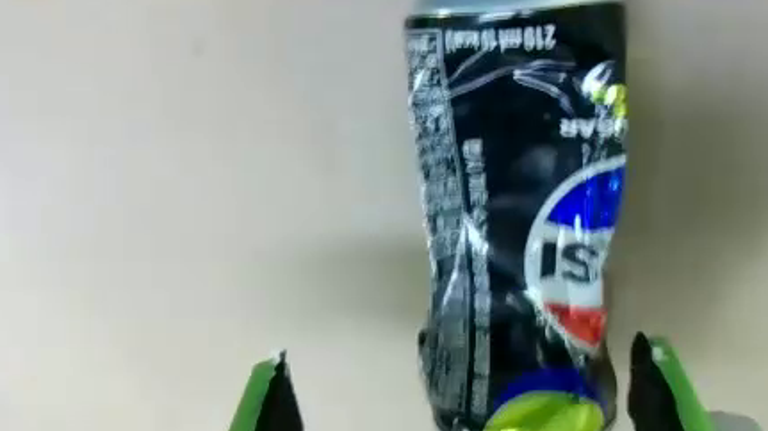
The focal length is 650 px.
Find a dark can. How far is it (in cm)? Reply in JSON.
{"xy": [517, 61], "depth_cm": 13.2}
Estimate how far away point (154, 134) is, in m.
0.215
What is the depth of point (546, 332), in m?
0.147
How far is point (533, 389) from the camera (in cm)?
15.0
